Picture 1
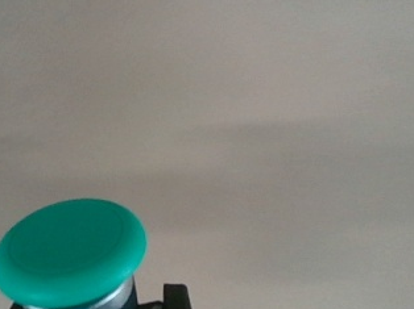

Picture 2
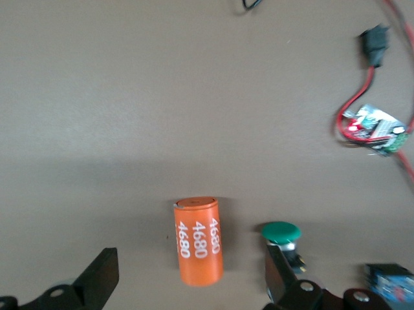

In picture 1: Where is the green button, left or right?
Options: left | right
left
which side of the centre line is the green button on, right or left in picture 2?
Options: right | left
right
